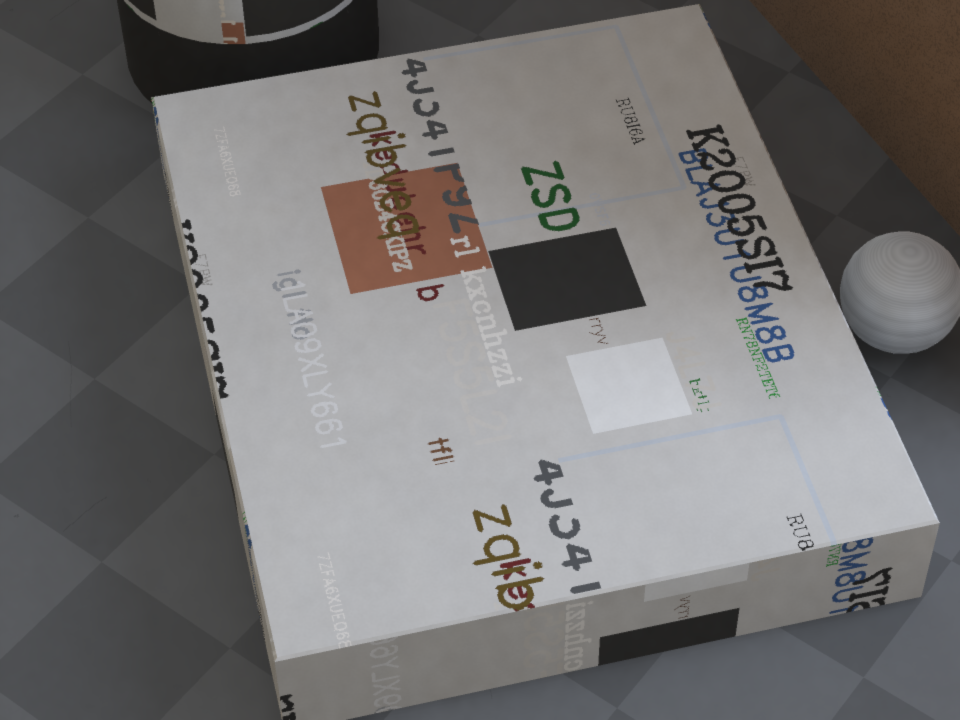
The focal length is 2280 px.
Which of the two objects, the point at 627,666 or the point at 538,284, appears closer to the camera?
the point at 627,666

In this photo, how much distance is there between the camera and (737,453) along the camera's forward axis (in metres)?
0.629

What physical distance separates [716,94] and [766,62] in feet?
0.231

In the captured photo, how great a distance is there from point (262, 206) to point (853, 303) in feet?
0.593

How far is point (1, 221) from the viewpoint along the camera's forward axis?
0.739 m

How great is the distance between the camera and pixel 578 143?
708 mm

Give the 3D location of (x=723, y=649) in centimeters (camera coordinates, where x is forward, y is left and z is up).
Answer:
(63.2, -6.8, -8.0)

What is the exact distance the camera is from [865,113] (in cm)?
75.9

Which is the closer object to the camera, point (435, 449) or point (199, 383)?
point (435, 449)

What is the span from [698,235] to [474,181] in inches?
2.80

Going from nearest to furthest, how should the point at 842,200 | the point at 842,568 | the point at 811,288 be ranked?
1. the point at 842,568
2. the point at 811,288
3. the point at 842,200

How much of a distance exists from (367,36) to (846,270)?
0.188 m

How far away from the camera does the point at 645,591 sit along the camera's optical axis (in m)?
0.605

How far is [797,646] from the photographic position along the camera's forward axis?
63.2cm

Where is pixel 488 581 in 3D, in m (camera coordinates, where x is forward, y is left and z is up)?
(0.602, -0.002, -0.059)

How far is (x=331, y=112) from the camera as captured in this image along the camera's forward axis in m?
0.718

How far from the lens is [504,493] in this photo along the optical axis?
621 mm
